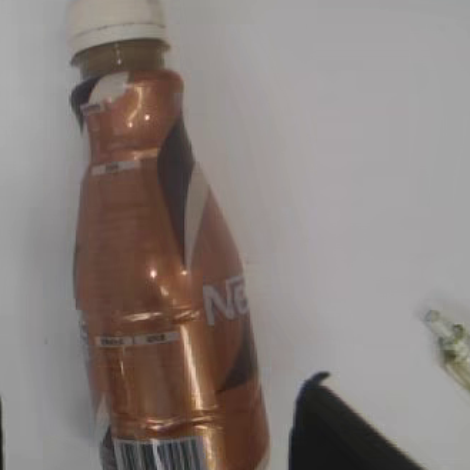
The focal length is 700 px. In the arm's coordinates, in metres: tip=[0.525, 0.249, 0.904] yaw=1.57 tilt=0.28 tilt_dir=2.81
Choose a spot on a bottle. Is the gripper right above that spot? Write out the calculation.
Bottle: at (157, 267)
Going straight down, the gripper lands at: (115, 325)
Error right in the picture ≈ 0.012 m
Error up in the picture ≈ 0.018 m
Picture right, in the arm's axes = (cos(yaw), sin(yaw)) = (cos(1.57), sin(1.57)) = (0.001, 1.000)
Picture up, in the arm's axes = (-sin(yaw), cos(yaw)) = (-1.000, 0.001)
Move = error right · picture right + error up · picture up = 0.012 · (0.001, 1.000) + 0.018 · (-1.000, 0.001) = (-0.018, 0.012) m
Goal = tip + move = (0.525, 0.249) + (-0.018, 0.012) = (0.507, 0.261) m
Length of the move = √((-0.018)² + 0.012²) = 0.022 m
Lined up (within 0.02 m)? 0.022 ≥ 0.02, so no
